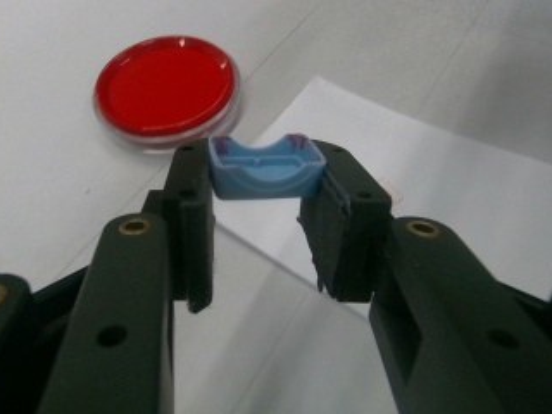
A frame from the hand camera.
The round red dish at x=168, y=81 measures 7 centimetres across.
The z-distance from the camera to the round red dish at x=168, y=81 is 20 centimetres.
